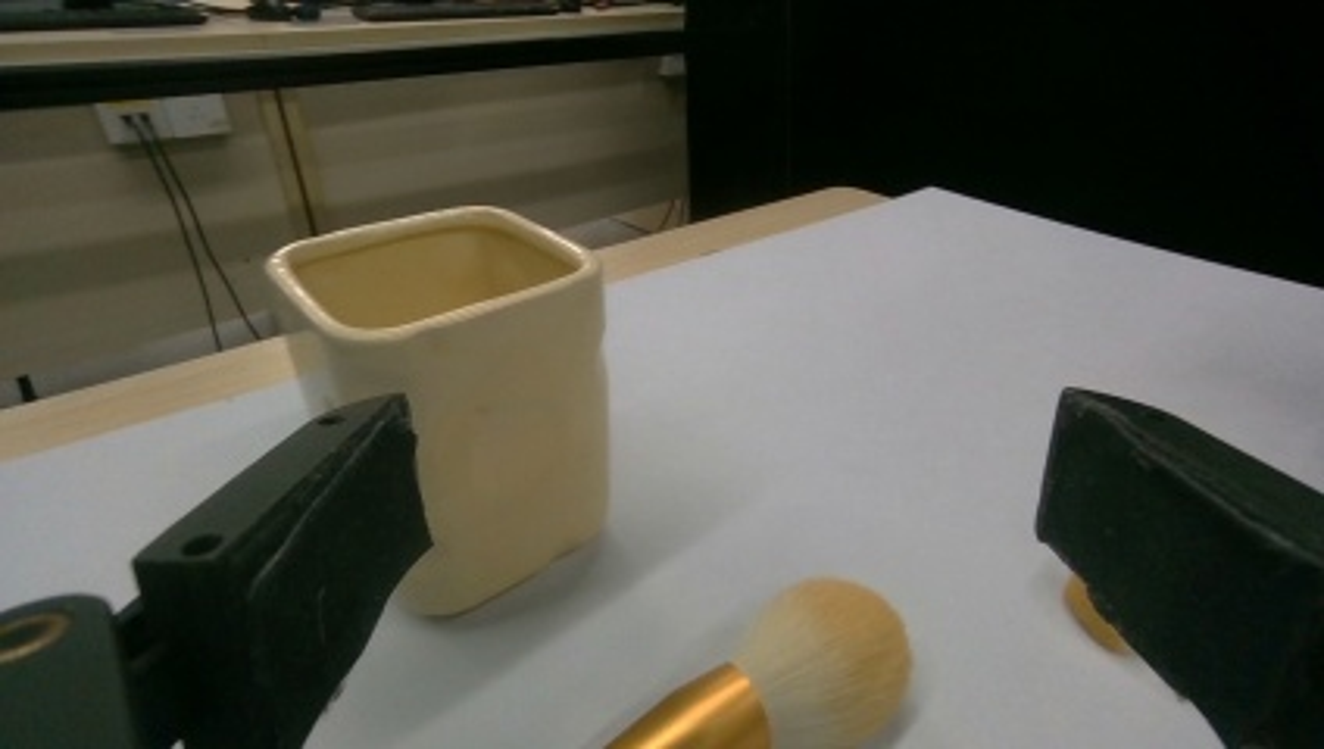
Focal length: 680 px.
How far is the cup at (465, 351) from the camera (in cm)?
23.5
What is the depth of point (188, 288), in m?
1.230
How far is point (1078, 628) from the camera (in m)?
0.224
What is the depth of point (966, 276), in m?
0.471
